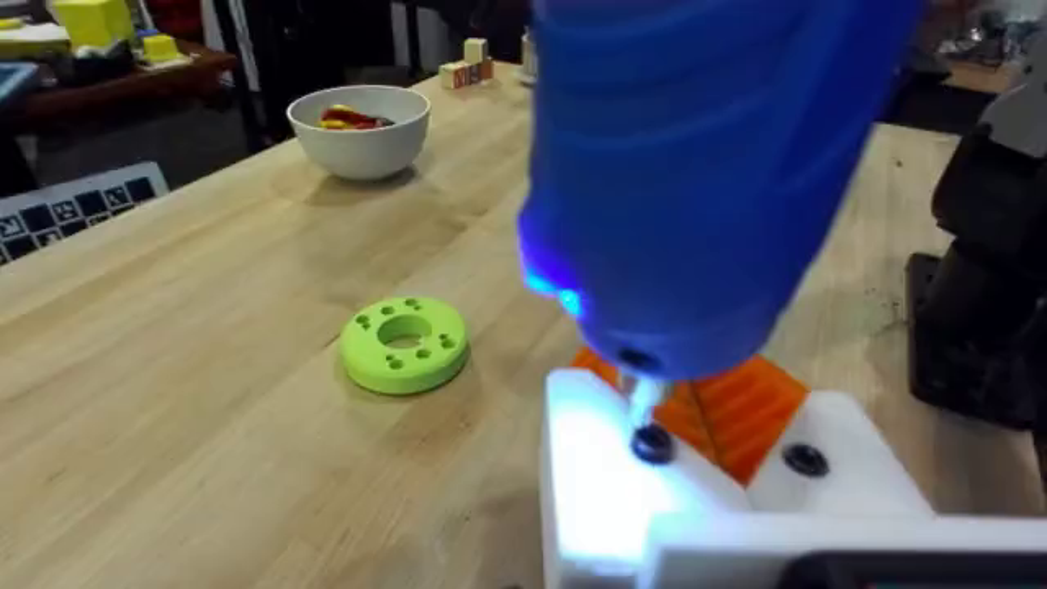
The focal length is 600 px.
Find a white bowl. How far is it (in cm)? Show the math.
Location: (368, 154)
Edges: (295, 132), (426, 132)
Apparent size = 426 - 295 = 131 px
Physical size ≈ 13.2 cm
Distance from the camera = focal length · physical size / apparent size = 600 · 13.2 / 131 = 60.5 cm
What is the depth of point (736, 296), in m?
0.080
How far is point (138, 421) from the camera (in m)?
0.374
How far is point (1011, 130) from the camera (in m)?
0.353
